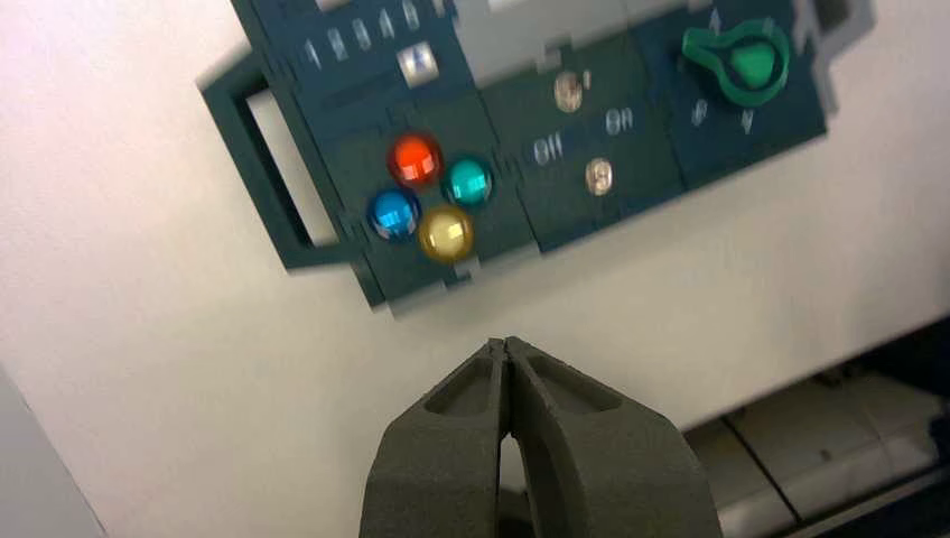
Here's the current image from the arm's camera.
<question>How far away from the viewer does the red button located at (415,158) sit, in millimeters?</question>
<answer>275 millimeters.</answer>
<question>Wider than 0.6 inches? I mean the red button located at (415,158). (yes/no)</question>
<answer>Yes.</answer>
